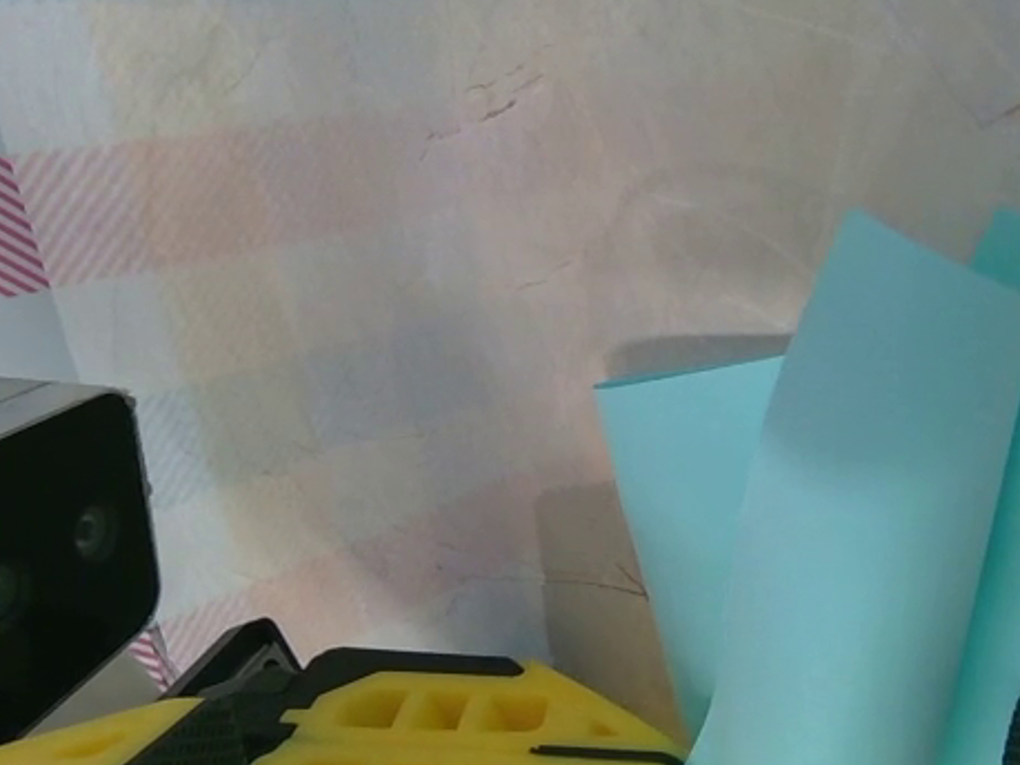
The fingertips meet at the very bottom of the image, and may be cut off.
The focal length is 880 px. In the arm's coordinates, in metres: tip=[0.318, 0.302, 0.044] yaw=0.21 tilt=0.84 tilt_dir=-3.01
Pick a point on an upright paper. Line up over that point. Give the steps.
Upright paper: pixel (890, 605)
Spot straight below the gripper: (739, 661)
Error right in the picture ≈ 0.018 m
Error up in the picture ≈ 0.016 m
Picture right, in the arm's axes = (cos(yaw), sin(yaw)) = (cos(0.21), sin(0.21)) = (0.978, 0.208)
Picture up, in the arm's axes = (-sin(yaw), cos(yaw)) = (-0.208, 0.978)
Move = error right × picture right + error up × picture up = 0.018 × (0.978, 0.208) + 0.016 × (-0.208, 0.978) = (0.014, 0.019) m
Target = tip + move = (0.318, 0.302) + (0.014, 0.019) = (0.332, 0.321) m
Length of the move = √(0.014² + 0.019²) = 0.024 m
Already lined up (within 0.02 m)? 0.024 ≥ 0.02, so no
